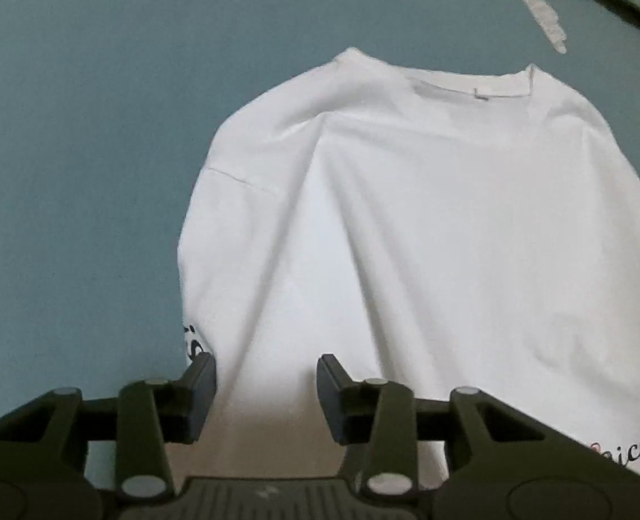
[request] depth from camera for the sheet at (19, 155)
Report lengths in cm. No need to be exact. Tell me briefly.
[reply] 20 centimeters.
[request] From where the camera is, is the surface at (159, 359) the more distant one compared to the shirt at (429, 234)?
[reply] no
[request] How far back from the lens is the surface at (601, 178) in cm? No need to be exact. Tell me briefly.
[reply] The surface at (601, 178) sits about 34 centimeters away.
